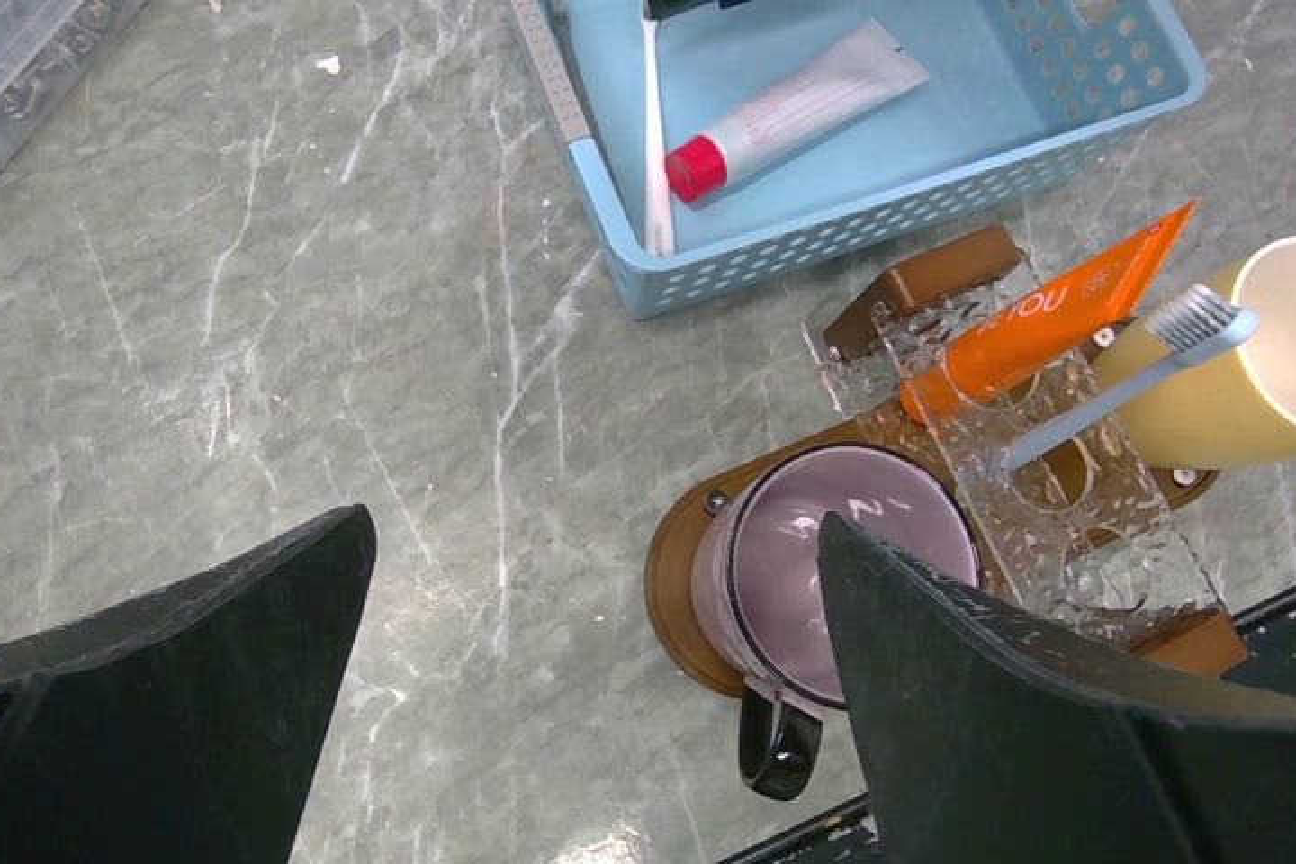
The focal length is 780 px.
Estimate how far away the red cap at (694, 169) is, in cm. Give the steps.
Physical size ≈ 2.9 cm
Endpoints: (668, 183), (721, 155)
Size in pixels = sqrt((721 - 668)^2 + (183 - 155)^2) = 60 px
Distance = focal length * physical size / size in pixels = 780 * 2.9 / 60 = 37.7 cm
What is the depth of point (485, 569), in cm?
35.7
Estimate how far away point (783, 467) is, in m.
0.26
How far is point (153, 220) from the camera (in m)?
0.38
